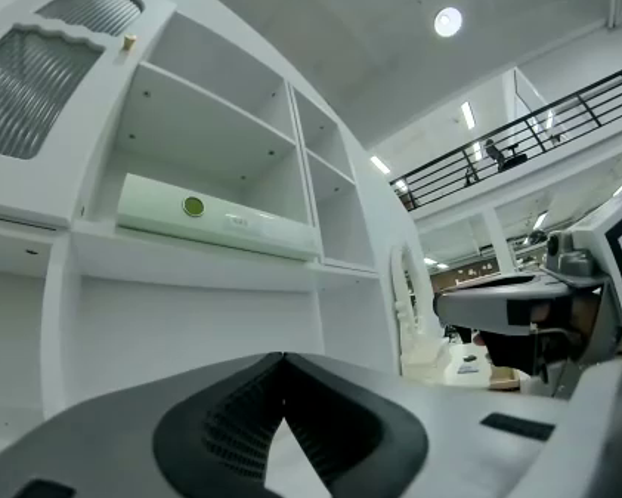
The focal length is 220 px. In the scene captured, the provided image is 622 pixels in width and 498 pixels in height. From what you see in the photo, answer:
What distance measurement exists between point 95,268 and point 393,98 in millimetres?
6061

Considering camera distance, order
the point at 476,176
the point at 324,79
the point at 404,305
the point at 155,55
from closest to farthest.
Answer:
the point at 155,55 → the point at 404,305 → the point at 476,176 → the point at 324,79

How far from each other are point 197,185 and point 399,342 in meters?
1.274

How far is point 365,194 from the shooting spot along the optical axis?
5.041 ft

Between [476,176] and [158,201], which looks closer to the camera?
[158,201]

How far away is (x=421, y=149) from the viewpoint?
5.548 m

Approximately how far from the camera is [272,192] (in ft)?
1.832

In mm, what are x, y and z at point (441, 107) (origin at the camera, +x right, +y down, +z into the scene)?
(3299, -3461, 4650)

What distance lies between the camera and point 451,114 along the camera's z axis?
4.875 metres

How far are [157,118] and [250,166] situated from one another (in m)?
0.261

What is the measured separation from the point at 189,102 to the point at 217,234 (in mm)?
299

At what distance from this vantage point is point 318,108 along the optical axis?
0.734m

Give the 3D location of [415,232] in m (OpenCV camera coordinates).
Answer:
(1.184, -0.179, 2.431)

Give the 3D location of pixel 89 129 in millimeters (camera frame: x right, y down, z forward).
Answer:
(-254, -141, 166)

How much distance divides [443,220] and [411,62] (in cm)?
353.4

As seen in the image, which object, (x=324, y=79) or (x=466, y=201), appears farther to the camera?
(x=324, y=79)

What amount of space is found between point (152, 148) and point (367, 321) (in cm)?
74.9

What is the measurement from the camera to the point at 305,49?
3550mm

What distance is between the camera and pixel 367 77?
4274 mm

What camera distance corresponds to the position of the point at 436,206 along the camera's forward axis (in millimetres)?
4204

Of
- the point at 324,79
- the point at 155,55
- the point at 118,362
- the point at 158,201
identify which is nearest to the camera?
the point at 158,201

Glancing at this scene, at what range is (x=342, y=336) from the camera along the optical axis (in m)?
0.707

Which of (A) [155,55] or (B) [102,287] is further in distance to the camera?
(A) [155,55]
